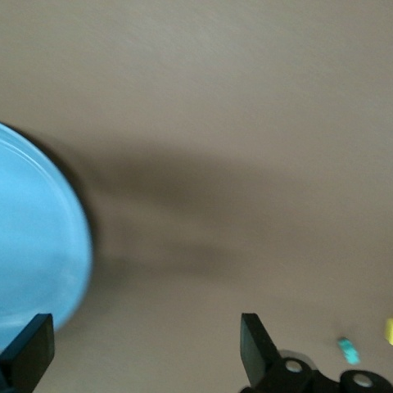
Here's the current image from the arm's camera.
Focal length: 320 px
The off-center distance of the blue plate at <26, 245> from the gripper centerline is 11 cm left.
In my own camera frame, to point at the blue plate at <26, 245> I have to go up.
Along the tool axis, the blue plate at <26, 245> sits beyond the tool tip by 10 cm.
